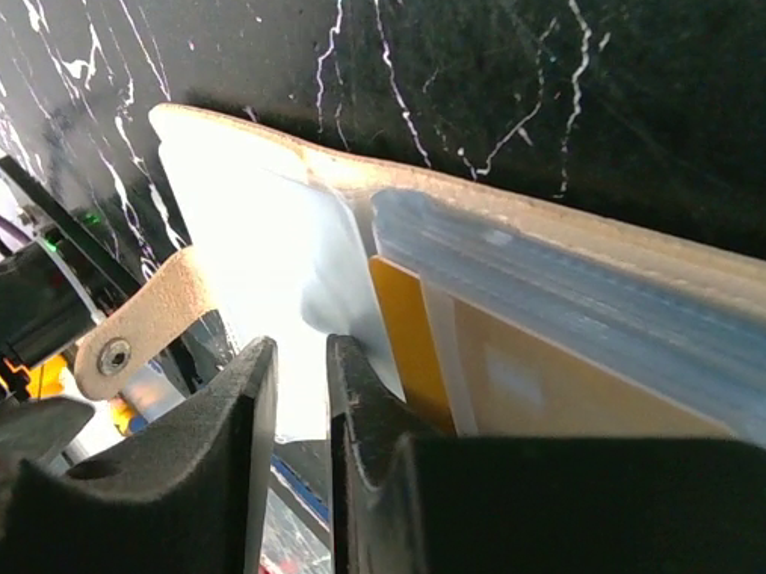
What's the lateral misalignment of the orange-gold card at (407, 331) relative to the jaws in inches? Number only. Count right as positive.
0.8
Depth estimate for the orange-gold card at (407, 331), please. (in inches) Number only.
4.1
